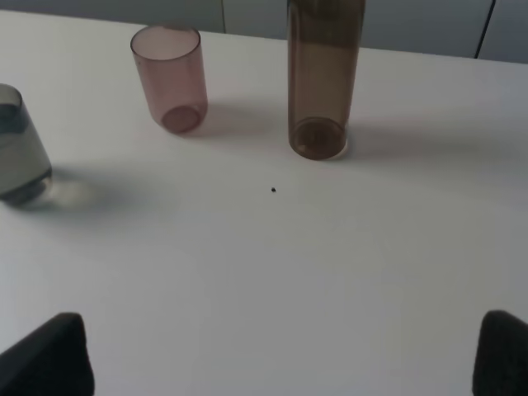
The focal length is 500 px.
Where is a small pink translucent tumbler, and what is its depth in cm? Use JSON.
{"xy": [170, 78], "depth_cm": 46.6}
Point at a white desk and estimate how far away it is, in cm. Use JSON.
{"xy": [347, 271], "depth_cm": 40.2}
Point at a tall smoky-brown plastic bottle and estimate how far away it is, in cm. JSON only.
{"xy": [321, 78], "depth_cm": 41.3}
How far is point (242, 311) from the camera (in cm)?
38.2
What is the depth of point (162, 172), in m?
0.486
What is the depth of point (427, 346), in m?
0.359
